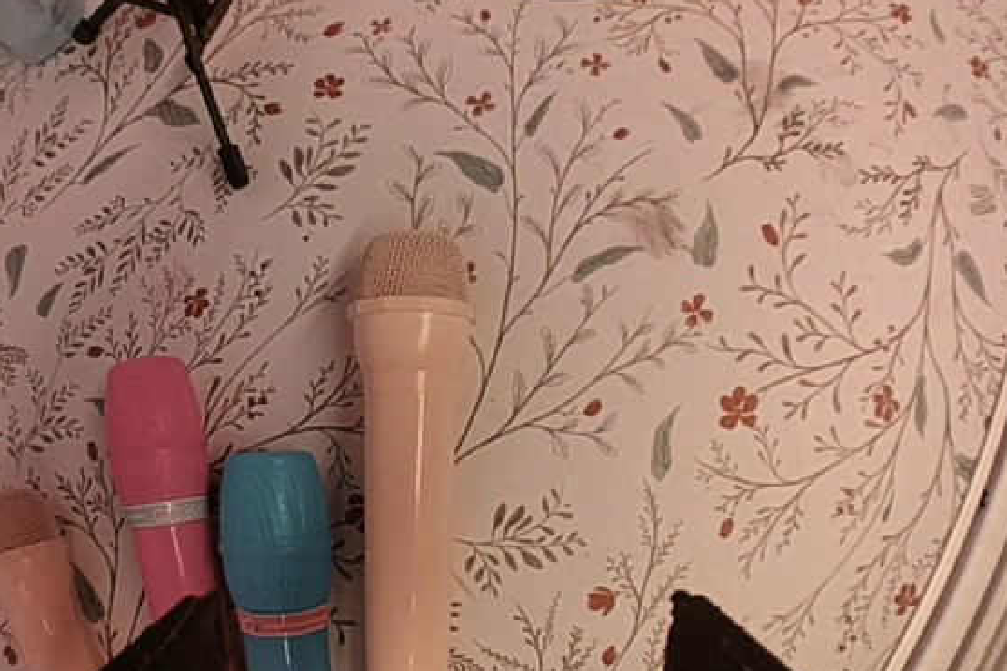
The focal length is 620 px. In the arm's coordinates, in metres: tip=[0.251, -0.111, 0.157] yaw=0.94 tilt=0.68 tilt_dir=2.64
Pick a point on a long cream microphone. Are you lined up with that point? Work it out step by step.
Long cream microphone: at (413, 315)
Spot straight below the gripper: (482, 534)
Offset right in the image ≈ -0.022 m
Offset up in the image ≈ 0.081 m
Image right, in the arm's axes = (cos(yaw), sin(yaw)) = (cos(0.94), sin(0.94)) = (0.590, 0.808)
Image up, in the arm's axes = (-sin(yaw), cos(yaw)) = (-0.808, 0.590)
Move = offset right · image right + offset up · image up = -0.022 · (0.590, 0.808) + 0.081 · (-0.808, 0.590) = (-0.078, 0.030) m
New position = tip + move = (0.251, -0.111) + (-0.078, 0.030) = (0.173, -0.081) m
Distance to move = √((-0.078)² + 0.030²) = 0.084 m
Lined up (within 0.02 m)? 0.084 ≥ 0.02, so no
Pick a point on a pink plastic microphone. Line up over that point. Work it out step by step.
Pink plastic microphone: at (159, 455)
Spot straight below the gripper: (482, 534)
Offset right in the image ≈ -0.126 m
Offset up in the image ≈ 0.028 m
Image right, in the arm's axes = (cos(yaw), sin(yaw)) = (cos(0.94), sin(0.94)) = (0.590, 0.808)
Image up, in the arm's axes = (-sin(yaw), cos(yaw)) = (-0.808, 0.590)
Move = offset right · image right + offset up · image up = -0.126 · (0.590, 0.808) + 0.028 · (-0.808, 0.590) = (-0.097, -0.085) m
New position = tip + move = (0.251, -0.111) + (-0.097, -0.085) = (0.154, -0.196) m
Distance to move = √((-0.097)² + (-0.085)²) = 0.129 m
Lined up before the move (within 0.02 m)? 0.129 ≥ 0.02, so no
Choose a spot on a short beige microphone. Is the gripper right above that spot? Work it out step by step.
Short beige microphone: at (24, 564)
Spot straight below the gripper: (482, 534)
Offset right in the image ≈ -0.200 m
Offset up in the image ≈ -0.027 m
Image right, in the arm's axes = (cos(yaw), sin(yaw)) = (cos(0.94), sin(0.94)) = (0.590, 0.808)
Image up, in the arm's axes = (-sin(yaw), cos(yaw)) = (-0.808, 0.590)
Move = offset right · image right + offset up · image up = -0.200 · (0.590, 0.808) + (-0.027) · (-0.808, 0.590) = (-0.096, -0.178) m
New position = tip + move = (0.251, -0.111) + (-0.096, -0.178) = (0.155, -0.289) m
Distance to move = √((-0.096)² + (-0.178)²) = 0.202 m
Lined up (within 0.02 m)? 0.202 ≥ 0.02, so no
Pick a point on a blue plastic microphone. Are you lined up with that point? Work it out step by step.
Blue plastic microphone: at (275, 524)
Spot straight below the gripper: (482, 534)
Offset right in the image ≈ -0.074 m
Offset up in the image ≈ 0.005 m
Image right, in the arm's axes = (cos(yaw), sin(yaw)) = (cos(0.94), sin(0.94)) = (0.590, 0.808)
Image up, in the arm's axes = (-sin(yaw), cos(yaw)) = (-0.808, 0.590)
Move = offset right · image right + offset up · image up = -0.074 · (0.590, 0.808) + 0.005 · (-0.808, 0.590) = (-0.048, -0.057) m
New position = tip + move = (0.251, -0.111) + (-0.048, -0.057) = (0.203, -0.168) m
Distance to move = √((-0.048)² + (-0.057)²) = 0.075 m
Lined up (within 0.02 m)? 0.075 ≥ 0.02, so no
